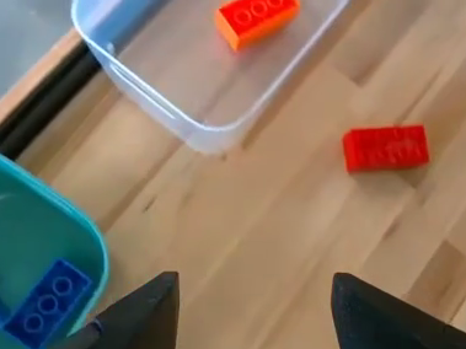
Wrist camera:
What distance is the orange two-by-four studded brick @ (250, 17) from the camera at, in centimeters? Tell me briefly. Maybe 33.0 centimeters.
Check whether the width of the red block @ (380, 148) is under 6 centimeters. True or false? true
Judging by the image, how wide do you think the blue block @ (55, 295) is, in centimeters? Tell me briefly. Just about 3.4 centimeters.
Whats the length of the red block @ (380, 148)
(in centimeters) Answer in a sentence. That's around 6.8 centimeters.
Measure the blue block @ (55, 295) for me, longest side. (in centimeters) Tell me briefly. Roughly 6.2 centimeters at its longest.
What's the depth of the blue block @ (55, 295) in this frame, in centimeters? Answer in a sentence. I'd estimate 29.0 centimeters.
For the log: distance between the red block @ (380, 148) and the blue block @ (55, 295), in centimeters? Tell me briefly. roughly 27.9 centimeters
